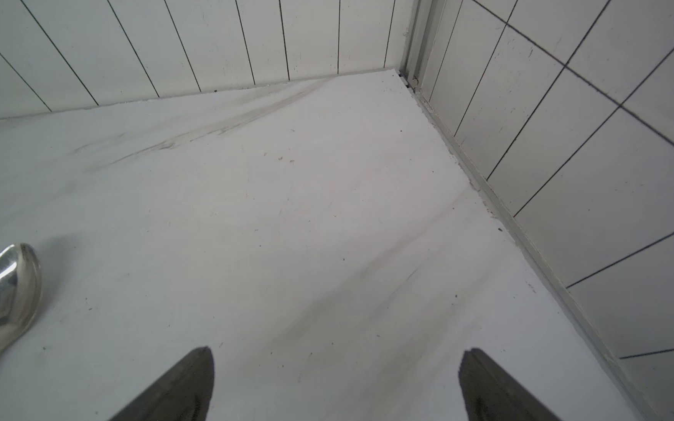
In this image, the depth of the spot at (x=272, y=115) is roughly 0.329 meters.
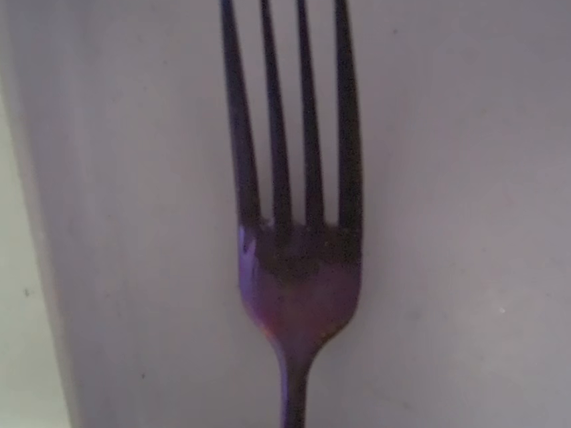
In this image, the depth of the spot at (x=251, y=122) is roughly 0.087 meters.
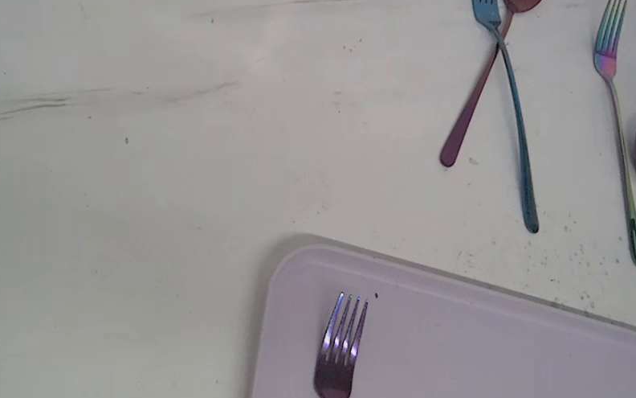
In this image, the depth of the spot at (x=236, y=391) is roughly 0.289 meters.
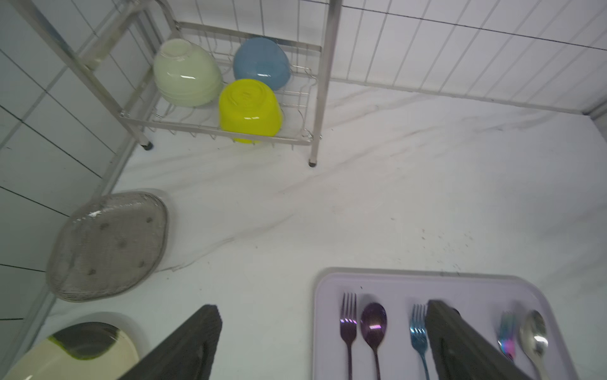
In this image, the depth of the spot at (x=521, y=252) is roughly 0.385 meters.
